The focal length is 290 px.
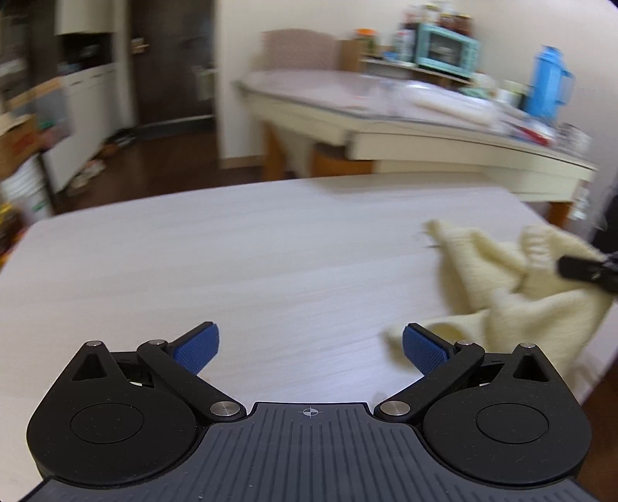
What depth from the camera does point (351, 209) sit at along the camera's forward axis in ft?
1.100

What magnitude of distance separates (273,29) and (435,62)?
0.986 metres

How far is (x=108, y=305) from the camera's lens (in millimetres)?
203

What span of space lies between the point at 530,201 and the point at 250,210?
2.294 feet

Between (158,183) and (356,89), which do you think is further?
(158,183)

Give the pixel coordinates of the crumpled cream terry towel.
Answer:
(518, 285)

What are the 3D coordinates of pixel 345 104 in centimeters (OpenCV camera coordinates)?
(5.4, -22.4, 38.7)

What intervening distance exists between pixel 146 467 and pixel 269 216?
0.960 feet

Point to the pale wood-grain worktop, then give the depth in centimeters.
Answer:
[251,251], 26.9 centimeters

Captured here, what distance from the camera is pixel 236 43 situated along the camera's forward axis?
4.335 feet

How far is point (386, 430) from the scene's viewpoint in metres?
0.052

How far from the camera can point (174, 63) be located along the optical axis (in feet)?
7.804

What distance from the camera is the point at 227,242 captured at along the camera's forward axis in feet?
0.909

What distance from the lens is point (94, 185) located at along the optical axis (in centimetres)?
170.5

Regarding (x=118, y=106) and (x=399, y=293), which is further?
(x=118, y=106)

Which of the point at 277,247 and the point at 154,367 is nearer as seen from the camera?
the point at 154,367

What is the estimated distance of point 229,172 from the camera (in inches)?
72.42

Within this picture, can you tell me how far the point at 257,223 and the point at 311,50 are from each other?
154.0cm

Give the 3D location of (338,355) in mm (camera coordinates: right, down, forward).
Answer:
(20, 69, 189)
